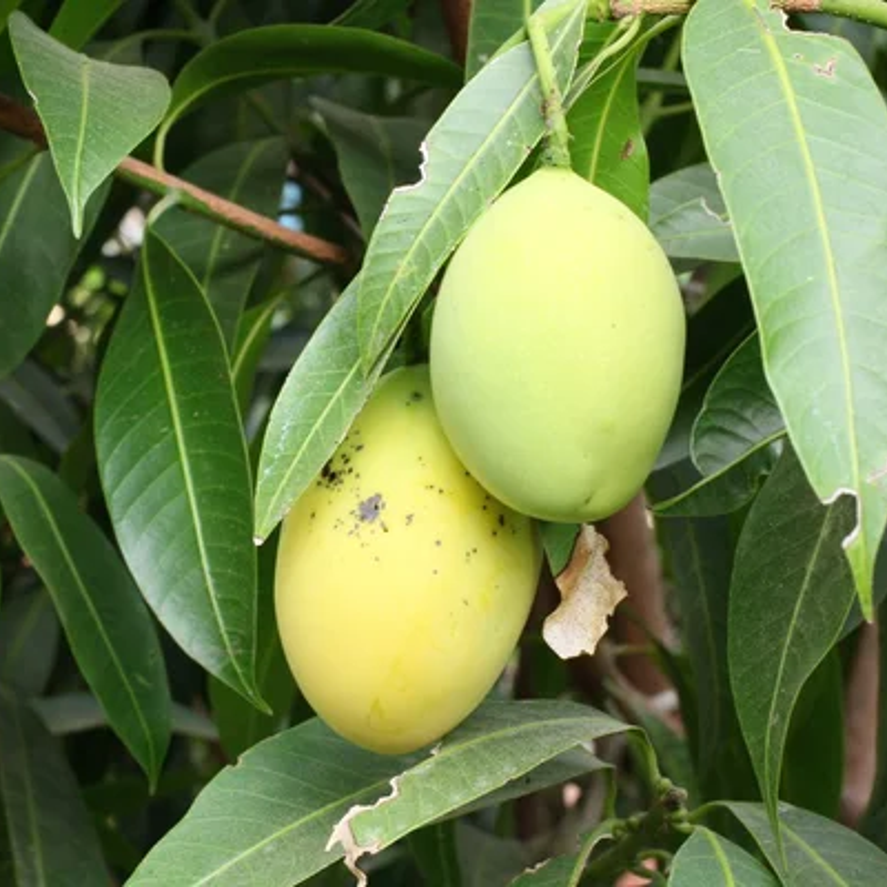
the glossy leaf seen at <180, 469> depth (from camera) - 688 millimeters
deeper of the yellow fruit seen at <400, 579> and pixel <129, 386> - Pixel <129, 386>
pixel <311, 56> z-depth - 757 millimeters
